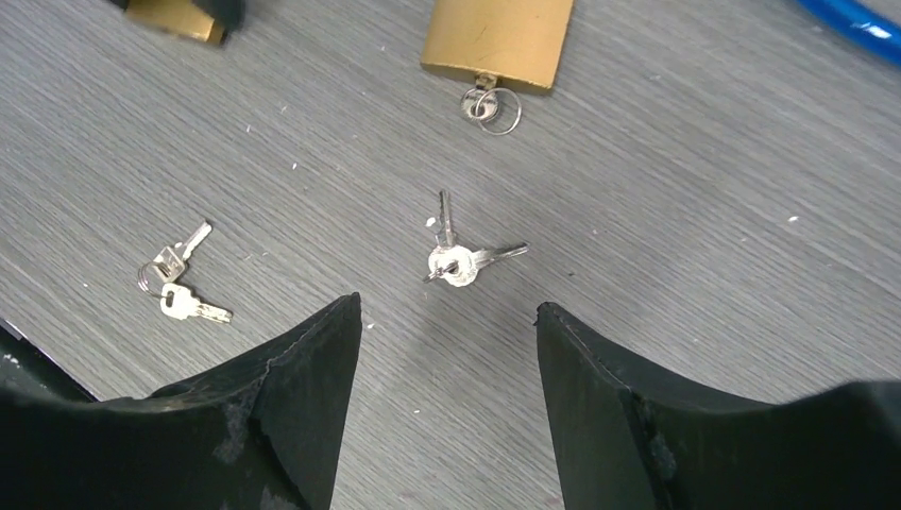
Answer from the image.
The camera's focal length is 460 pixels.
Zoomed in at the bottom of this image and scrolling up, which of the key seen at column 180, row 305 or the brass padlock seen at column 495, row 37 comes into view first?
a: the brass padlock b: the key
b
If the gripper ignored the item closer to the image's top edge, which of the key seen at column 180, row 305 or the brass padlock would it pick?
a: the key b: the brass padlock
a
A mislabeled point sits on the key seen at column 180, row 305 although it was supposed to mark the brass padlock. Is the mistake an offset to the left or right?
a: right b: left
b
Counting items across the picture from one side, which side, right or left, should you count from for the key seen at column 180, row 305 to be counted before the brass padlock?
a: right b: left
b
